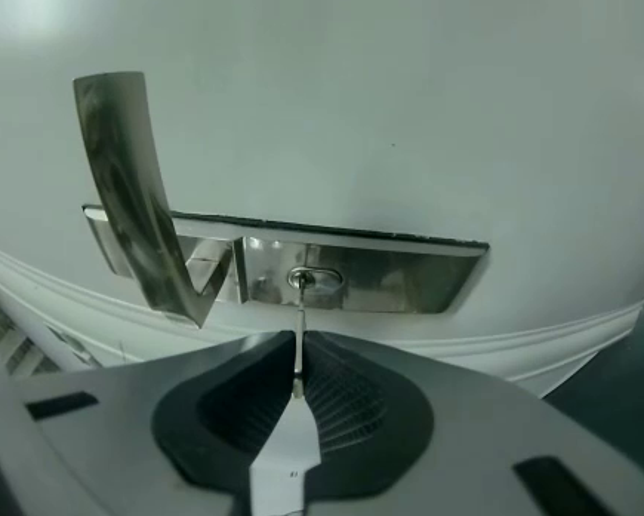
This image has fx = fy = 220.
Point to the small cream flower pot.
No small cream flower pot in view.
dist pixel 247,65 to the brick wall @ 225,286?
Not found.
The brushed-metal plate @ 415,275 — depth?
6.2 inches.
